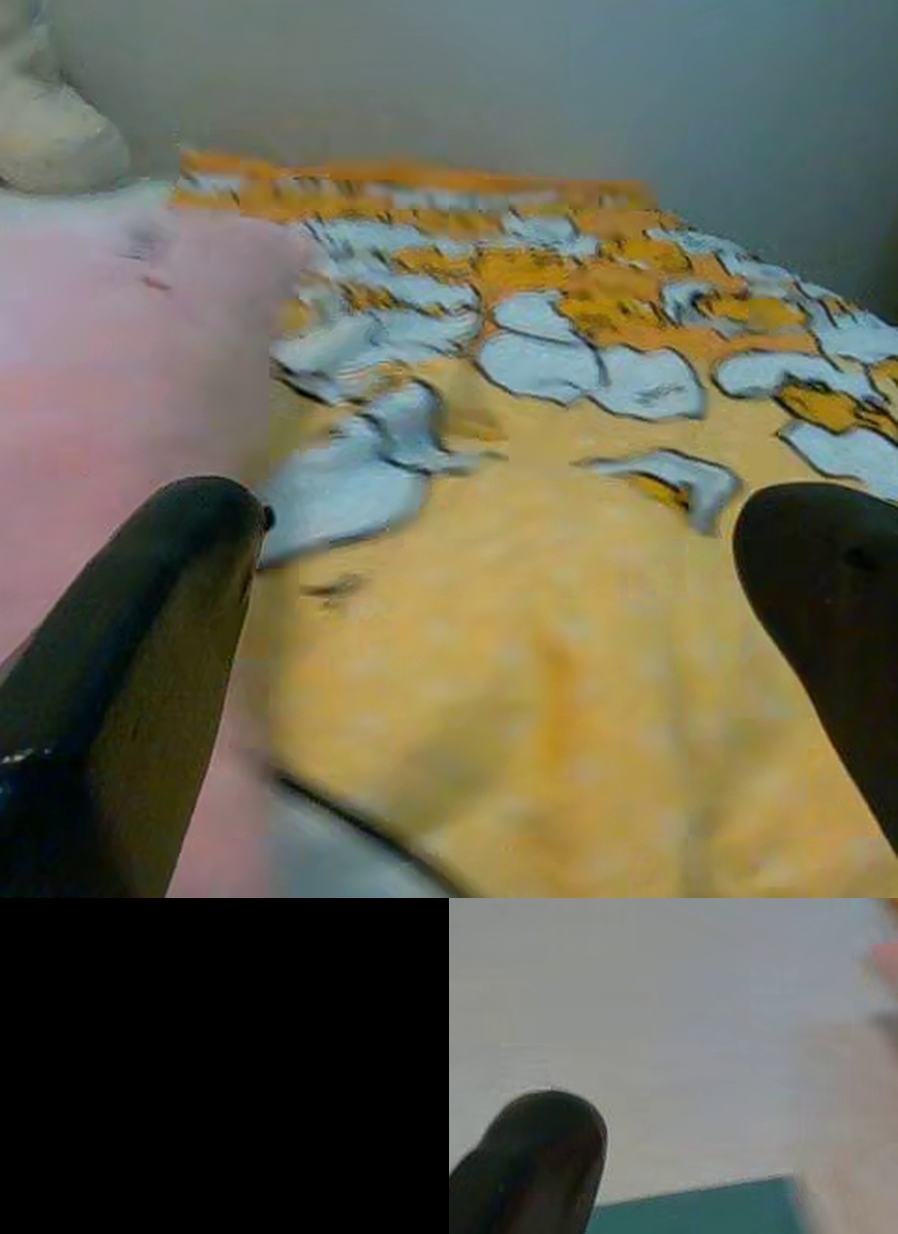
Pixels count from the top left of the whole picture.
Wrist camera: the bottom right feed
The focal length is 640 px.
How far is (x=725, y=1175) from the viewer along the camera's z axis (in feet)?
1.130

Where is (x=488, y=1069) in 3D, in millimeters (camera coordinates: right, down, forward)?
(-130, 2, 472)

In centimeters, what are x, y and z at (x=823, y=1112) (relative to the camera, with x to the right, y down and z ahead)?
(9.0, 2.8, 37.3)

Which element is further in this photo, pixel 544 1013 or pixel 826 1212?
pixel 544 1013

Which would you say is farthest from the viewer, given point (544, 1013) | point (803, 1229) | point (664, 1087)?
point (544, 1013)

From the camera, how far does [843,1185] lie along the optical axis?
32.3 centimetres

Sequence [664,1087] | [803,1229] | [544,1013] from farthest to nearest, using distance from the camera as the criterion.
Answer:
1. [544,1013]
2. [664,1087]
3. [803,1229]

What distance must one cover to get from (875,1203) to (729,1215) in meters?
0.073

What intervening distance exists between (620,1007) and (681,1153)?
0.612 feet

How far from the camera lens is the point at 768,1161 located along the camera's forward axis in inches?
13.69

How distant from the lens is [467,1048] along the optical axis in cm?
50.0

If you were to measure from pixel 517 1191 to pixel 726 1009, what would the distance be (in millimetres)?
427

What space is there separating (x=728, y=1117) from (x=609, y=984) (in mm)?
215

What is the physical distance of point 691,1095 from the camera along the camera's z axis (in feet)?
1.341

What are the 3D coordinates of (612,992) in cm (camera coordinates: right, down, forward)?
(-4.9, -6.1, 54.2)

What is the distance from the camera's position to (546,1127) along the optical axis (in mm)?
91

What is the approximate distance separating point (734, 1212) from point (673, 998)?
0.242 m

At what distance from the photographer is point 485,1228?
6.8cm

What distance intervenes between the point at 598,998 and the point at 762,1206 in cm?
27.5

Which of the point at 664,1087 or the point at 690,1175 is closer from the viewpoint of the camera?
the point at 690,1175

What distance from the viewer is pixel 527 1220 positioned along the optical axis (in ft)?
0.243

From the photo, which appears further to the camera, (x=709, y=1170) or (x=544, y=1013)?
(x=544, y=1013)

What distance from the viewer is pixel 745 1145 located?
36.1 centimetres
